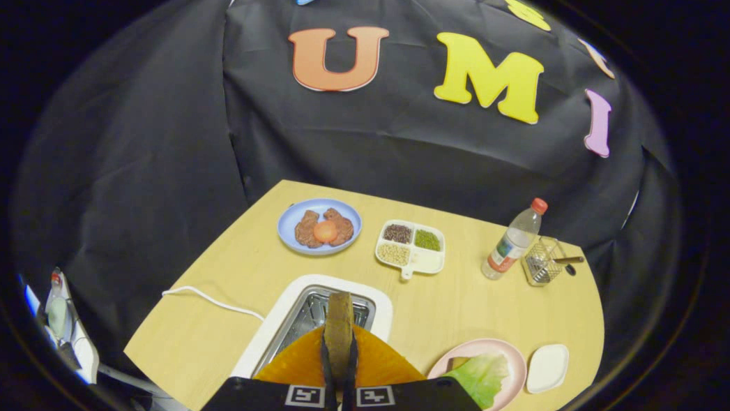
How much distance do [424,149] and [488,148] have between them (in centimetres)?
22.4

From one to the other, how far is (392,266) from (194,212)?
73.3 cm

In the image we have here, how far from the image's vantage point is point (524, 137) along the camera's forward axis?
0.586m

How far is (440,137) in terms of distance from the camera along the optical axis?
2.204ft

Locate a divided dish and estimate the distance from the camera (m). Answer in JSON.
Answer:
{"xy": [411, 248], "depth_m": 0.501}

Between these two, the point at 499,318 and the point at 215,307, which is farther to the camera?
the point at 499,318

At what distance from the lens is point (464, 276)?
455 mm

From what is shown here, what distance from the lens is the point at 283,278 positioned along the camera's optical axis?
40.4 centimetres

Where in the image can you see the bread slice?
[339,328]

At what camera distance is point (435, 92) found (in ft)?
1.942

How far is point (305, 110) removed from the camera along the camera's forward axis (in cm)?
68.2

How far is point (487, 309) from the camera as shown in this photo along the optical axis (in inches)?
14.64

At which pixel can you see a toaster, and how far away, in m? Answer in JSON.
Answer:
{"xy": [384, 303], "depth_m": 0.214}

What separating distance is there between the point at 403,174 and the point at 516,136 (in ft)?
1.464

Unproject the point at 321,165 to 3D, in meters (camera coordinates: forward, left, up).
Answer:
(0.795, 0.154, 0.168)

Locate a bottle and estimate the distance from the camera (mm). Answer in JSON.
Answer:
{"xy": [513, 241], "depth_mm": 386}

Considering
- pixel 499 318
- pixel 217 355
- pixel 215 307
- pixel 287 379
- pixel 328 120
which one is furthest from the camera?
pixel 328 120

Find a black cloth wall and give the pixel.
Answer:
(161, 132)

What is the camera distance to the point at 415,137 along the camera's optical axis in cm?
68.8

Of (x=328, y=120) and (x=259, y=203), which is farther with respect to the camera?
(x=328, y=120)

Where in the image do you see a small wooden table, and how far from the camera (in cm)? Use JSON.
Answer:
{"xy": [231, 265], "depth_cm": 40.7}

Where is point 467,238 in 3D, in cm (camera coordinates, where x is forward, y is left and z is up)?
(58.3, -29.2, -9.9)

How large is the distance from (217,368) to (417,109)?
874mm
